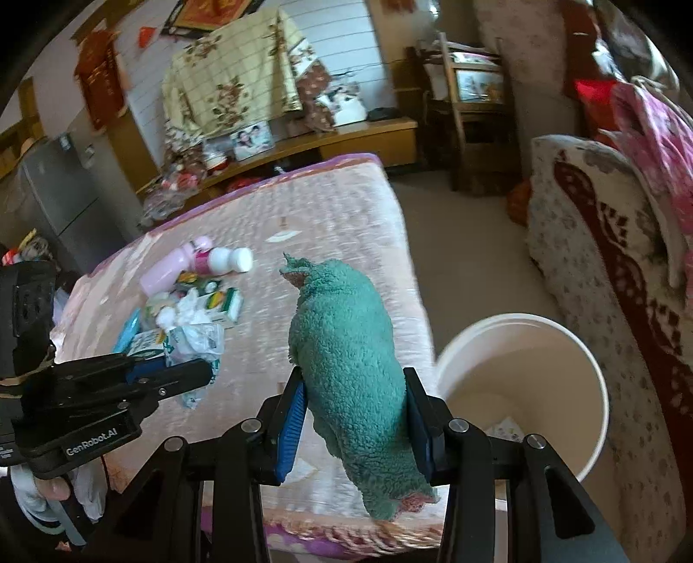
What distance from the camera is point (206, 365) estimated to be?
146 millimetres

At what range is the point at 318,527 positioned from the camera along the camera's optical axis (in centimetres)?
15.5

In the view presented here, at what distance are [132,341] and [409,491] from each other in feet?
1.425

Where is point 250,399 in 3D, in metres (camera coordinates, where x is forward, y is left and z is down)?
(0.255, 0.102, 0.095)

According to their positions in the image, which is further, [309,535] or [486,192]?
[486,192]

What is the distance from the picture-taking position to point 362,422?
0.090m

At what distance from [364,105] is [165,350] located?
1.771m

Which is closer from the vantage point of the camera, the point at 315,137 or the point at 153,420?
the point at 153,420

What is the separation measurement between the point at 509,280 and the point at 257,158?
1426mm

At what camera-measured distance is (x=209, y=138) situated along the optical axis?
1.305m

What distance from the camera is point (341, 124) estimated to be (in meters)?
1.365

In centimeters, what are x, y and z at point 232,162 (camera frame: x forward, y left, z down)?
(141.3, 74.3, -92.9)

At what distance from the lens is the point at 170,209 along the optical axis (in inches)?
52.25

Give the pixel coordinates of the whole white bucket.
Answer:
(598,389)

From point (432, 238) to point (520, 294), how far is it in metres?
0.458

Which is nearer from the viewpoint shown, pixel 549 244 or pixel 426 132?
pixel 549 244

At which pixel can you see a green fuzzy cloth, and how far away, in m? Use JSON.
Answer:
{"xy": [346, 347], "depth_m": 0.101}

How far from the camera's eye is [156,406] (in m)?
0.113

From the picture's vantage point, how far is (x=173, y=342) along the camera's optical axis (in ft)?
0.458
